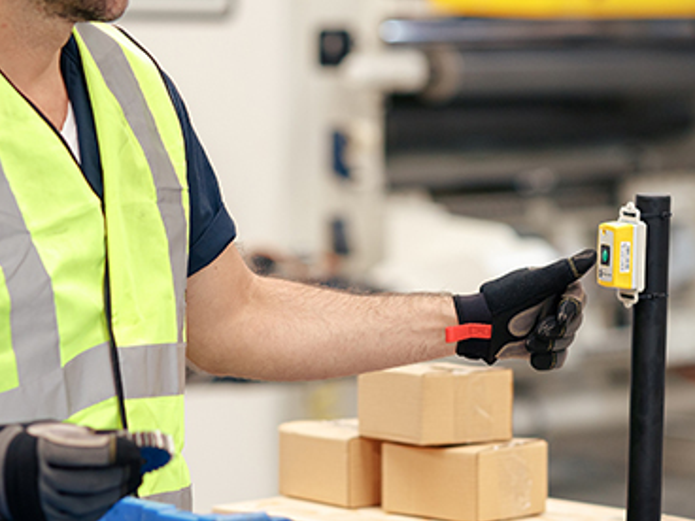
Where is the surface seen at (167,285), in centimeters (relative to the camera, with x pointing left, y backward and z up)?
(21, -196, -3)

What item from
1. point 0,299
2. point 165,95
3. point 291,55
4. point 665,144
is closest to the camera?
point 0,299

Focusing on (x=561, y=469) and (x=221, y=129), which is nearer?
(x=221, y=129)

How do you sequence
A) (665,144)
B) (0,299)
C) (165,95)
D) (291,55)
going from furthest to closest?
1. (665,144)
2. (291,55)
3. (165,95)
4. (0,299)

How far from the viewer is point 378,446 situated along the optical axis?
2.57 metres

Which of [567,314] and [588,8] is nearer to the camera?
[567,314]

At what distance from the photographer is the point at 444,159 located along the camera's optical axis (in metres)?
5.13

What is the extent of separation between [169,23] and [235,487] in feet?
4.22

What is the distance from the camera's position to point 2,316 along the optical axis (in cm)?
176

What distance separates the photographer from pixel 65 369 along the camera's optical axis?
1.83 m

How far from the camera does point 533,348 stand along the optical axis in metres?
2.12

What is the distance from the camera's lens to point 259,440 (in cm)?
457

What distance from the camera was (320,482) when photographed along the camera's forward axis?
2573 millimetres

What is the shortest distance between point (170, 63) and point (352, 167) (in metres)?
0.58

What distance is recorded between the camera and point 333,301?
2.20 m

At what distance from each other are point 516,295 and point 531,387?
334 centimetres

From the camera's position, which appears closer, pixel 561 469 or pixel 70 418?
pixel 70 418

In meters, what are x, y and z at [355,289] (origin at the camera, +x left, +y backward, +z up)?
(-0.01, -2.32, -0.04)

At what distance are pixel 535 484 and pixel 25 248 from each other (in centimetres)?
101

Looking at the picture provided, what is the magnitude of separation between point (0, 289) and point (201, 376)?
2118 mm

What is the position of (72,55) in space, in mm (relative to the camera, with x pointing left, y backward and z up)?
(335, -2030, 250)

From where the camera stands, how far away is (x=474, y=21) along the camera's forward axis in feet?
15.7

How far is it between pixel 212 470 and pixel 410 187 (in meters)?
1.05
